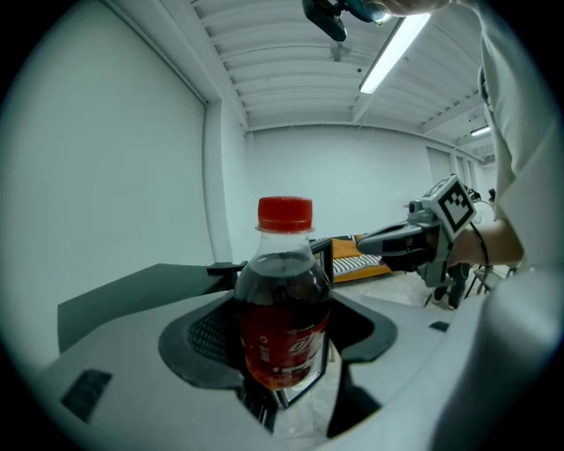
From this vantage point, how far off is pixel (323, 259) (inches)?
The depth is 21.1 in.

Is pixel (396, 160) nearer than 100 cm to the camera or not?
no

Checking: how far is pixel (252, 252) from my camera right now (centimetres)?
Pixel (252, 252) sits about 195.3 cm away.

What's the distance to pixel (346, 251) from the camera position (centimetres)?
Close to 199.6 cm.

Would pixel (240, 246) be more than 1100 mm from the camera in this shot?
yes

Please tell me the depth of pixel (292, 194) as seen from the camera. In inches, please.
It's about 88.2 in away.

